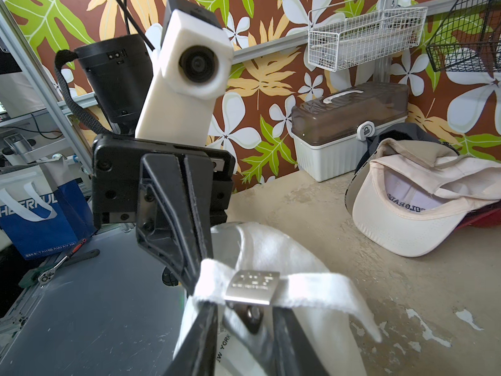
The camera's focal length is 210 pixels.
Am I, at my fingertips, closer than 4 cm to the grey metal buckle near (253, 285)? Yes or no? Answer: yes
